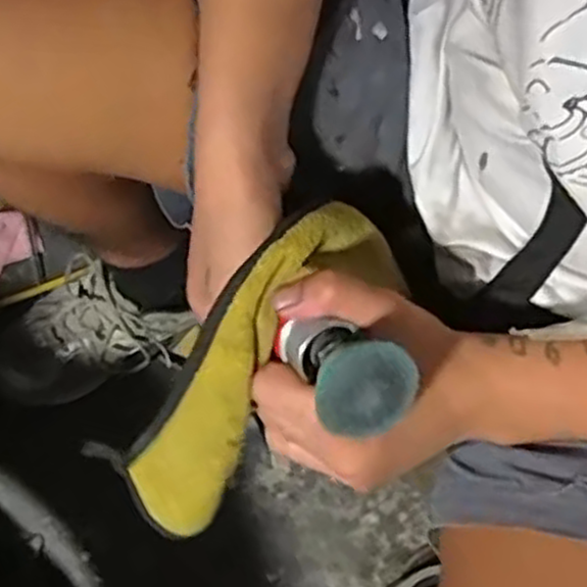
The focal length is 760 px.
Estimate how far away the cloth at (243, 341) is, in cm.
41.9
